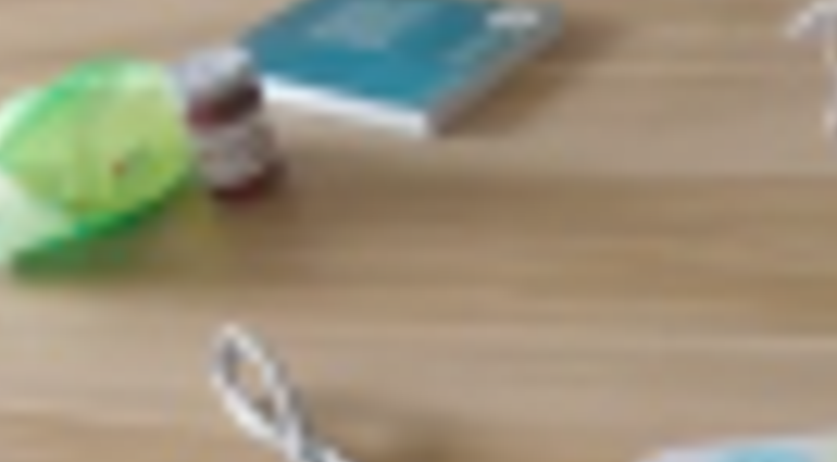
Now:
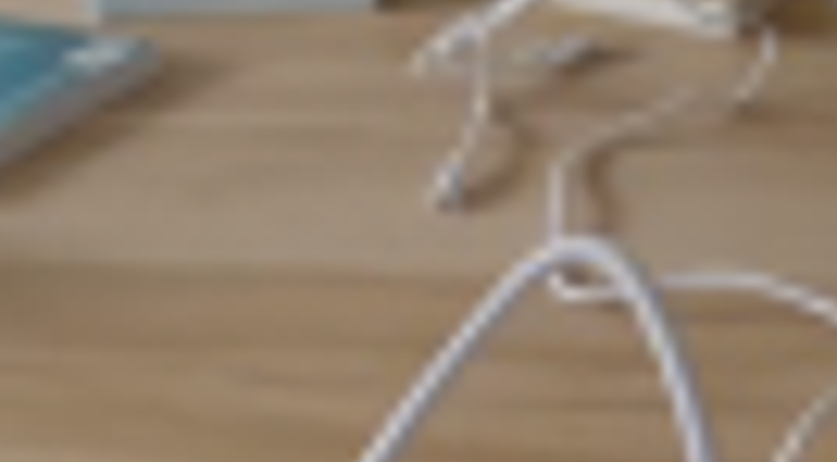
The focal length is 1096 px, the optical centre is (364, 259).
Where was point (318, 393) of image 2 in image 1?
[809, 255]
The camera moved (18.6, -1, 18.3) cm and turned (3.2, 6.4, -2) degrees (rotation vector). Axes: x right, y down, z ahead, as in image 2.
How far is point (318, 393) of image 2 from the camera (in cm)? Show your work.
In image 1: (809, 255)
Lens distortion: too large to triangulate
Depth by eye ≈ 37.7 cm
